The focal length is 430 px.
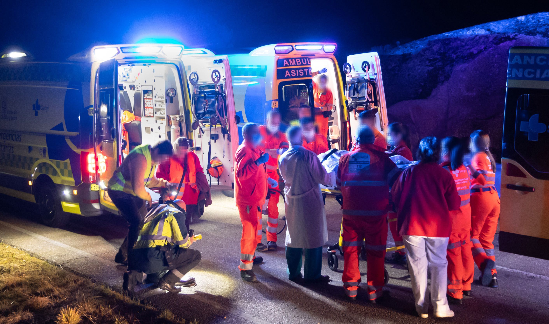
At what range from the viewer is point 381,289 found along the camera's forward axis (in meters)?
4.10

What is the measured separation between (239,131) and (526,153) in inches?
209

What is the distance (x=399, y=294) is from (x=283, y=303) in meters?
1.17

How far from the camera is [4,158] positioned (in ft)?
25.9

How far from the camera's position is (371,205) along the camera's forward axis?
3988 mm

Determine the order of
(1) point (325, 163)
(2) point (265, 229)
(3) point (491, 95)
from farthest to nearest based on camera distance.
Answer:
(3) point (491, 95)
(2) point (265, 229)
(1) point (325, 163)

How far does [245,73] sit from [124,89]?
278 centimetres

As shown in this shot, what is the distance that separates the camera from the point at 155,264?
4164 millimetres

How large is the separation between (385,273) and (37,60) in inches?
255

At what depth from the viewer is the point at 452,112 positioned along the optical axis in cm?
1417

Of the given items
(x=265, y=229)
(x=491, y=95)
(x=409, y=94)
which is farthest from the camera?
(x=409, y=94)

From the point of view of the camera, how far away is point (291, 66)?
8086 mm

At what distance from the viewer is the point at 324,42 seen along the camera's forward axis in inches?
329

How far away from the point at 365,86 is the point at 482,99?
733 cm

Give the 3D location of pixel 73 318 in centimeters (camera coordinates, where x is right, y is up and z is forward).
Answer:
(-171, -134, 368)

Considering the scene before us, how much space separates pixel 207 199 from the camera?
17.1 feet

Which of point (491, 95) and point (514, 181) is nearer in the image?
point (514, 181)

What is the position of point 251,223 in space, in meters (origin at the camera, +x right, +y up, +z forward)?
(-0.25, -0.67, 4.74)

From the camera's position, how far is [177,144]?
197 inches

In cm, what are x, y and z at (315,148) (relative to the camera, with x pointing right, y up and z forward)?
(63, 20, 661)

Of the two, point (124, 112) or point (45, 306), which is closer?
point (45, 306)

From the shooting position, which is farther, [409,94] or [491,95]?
[409,94]

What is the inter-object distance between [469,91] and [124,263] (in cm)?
1227
